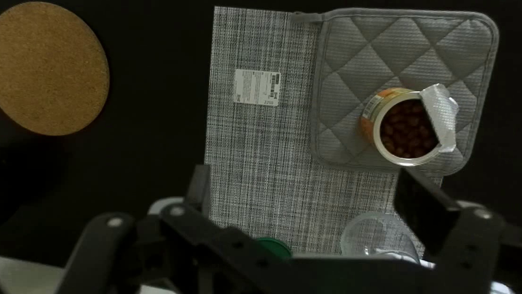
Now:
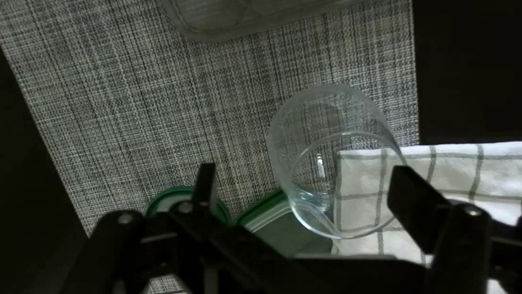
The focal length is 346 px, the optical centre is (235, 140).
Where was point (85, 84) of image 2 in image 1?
[244, 163]
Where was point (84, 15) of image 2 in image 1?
[262, 129]
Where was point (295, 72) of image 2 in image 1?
[366, 197]
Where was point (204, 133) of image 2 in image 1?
[300, 212]
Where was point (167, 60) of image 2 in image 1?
[297, 166]
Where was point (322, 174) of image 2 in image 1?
hidden
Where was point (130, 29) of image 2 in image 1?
[284, 144]
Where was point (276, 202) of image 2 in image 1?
hidden
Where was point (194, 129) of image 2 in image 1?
[296, 208]
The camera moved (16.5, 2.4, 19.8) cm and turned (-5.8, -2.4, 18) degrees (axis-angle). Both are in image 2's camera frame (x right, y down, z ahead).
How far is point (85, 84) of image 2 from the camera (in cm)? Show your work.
Match in image 1: (244, 163)
Lens distortion: small
Without the rotation = (244, 163) rotated by (5.8, 2.4, -18) degrees = (260, 122)
Parallax in x = 260 - 85 = 175 px
Pixels from centre = 260 - 235 = 25 px
Depth = (focal length · move right - pixels from centre · move ahead) / parallax = (346 · 16.5 - 25 · 19.8) / 175 = (5709 - 495) / 175 = 5214 / 175 = 29.8 cm
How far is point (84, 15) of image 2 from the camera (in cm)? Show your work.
Match in image 1: (262, 129)
Lens distortion: small
Without the rotation = (262, 129) rotated by (5.8, 2.4, -18) degrees = (266, 84)
Parallax in x = 266 - 84 = 182 px
Pixels from centre = 266 - 235 = 31 px
Depth = (focal length · move right - pixels from centre · move ahead) / parallax = (346 · 16.5 - 31 · 19.8) / 182 = (5709 - 613.8) / 182 = 5095.2 / 182 = 28.0 cm
